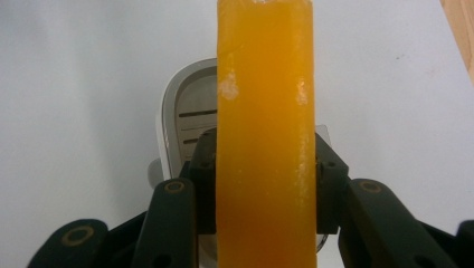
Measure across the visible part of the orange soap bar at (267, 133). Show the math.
Actual span: about 2.8 cm
Edges: (218, 133), (313, 133)
Span in the image = 313 - 218 = 95 px
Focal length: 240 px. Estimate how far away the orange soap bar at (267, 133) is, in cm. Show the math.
Depth = focal length * actual span / span in the image = 240 * 2.8 / 95 = 7.1 cm
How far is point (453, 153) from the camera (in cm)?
19.6
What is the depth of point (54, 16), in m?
0.193
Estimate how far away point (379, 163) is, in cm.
19.2
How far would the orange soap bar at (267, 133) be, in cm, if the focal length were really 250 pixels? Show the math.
Depth = focal length * actual span / span in the image = 250 * 2.8 / 95 = 7.4 cm
